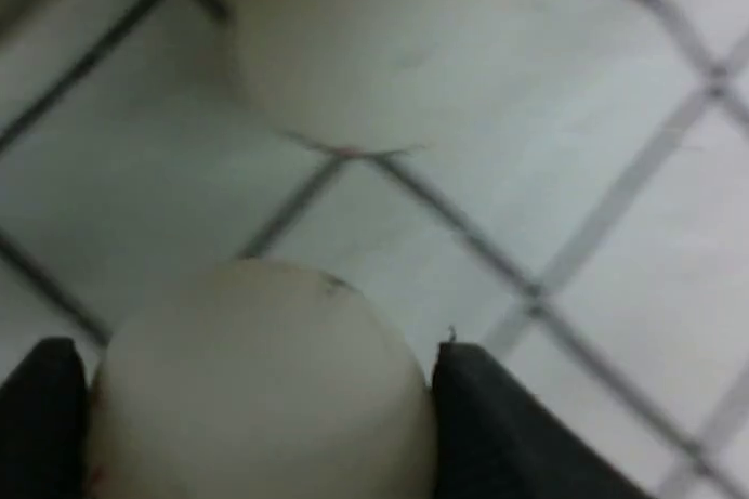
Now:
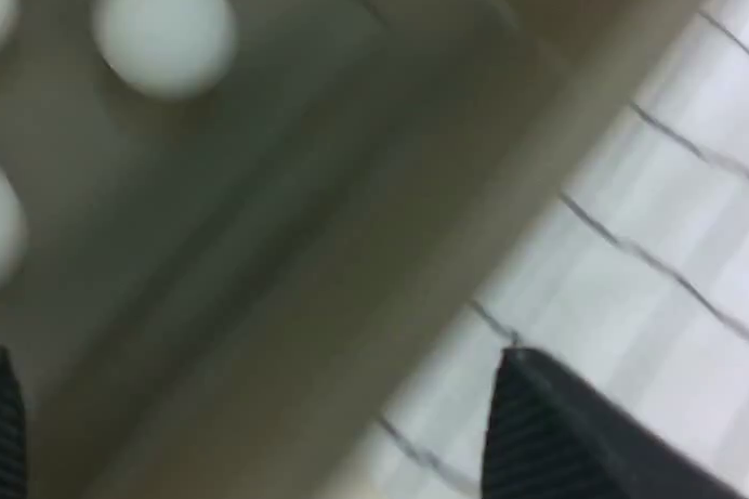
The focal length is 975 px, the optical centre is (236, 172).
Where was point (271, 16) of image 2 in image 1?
out of view
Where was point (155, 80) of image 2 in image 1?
out of view
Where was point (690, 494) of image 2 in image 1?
on the gripper
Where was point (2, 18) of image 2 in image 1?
out of view
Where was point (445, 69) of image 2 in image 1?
out of view
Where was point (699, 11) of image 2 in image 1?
out of view
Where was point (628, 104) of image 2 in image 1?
out of view
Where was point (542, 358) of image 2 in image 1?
on the gripper
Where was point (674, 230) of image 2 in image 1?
out of view
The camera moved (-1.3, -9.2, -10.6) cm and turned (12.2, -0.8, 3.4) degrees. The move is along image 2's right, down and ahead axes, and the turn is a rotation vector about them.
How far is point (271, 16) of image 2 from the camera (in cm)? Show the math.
In image 1: out of view, so can't triangulate
Depth by eye ≈ 32.4 cm
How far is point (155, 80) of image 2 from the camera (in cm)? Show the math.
In image 1: out of view, so can't triangulate
Depth by eye ≈ 28.4 cm
